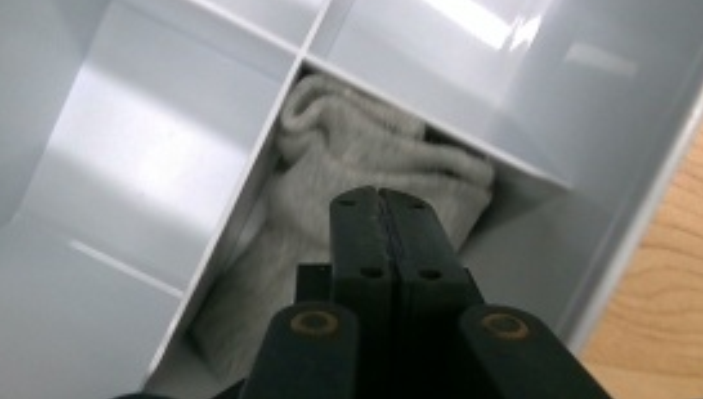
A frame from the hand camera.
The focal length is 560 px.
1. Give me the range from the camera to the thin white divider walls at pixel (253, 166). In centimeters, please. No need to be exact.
approximately 11 centimeters
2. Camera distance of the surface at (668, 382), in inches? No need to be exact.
approximately 7 inches
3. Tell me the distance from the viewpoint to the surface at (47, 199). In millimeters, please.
approximately 157 millimeters
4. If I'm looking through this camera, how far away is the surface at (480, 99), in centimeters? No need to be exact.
approximately 16 centimeters
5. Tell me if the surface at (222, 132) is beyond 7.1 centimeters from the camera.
yes
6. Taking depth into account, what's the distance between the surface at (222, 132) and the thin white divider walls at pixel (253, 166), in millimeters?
approximately 54 millimeters
